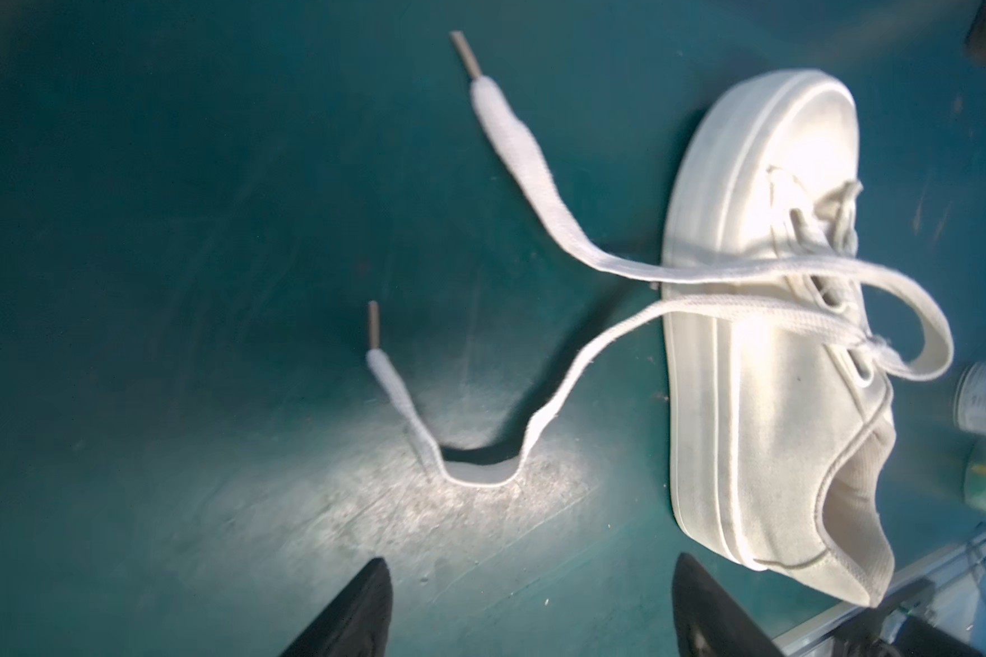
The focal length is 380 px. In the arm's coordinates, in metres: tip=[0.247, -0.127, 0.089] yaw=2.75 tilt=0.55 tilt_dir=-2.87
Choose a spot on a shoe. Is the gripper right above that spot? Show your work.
Shoe: pixel (782, 368)
Where the gripper would land: (448, 446)
Offset right in the picture: about 0.142 m
Offset up in the picture: about 0.030 m
Picture right, in the arm's axes = (cos(yaw), sin(yaw)) = (cos(2.75), sin(2.75)) = (-0.924, 0.382)
Picture up, in the arm's axes = (-sin(yaw), cos(yaw)) = (-0.382, -0.924)
Move = offset right * picture right + offset up * picture up = 0.142 * (-0.924, 0.382) + 0.030 * (-0.382, -0.924) = (-0.143, 0.027) m
New position = tip + move = (0.247, -0.127) + (-0.143, 0.027) = (0.104, -0.100) m
Distance to move = sqrt((-0.143)^2 + 0.027^2) = 0.146 m
Lined up (within 0.02 m)? 0.146 >= 0.02, so no
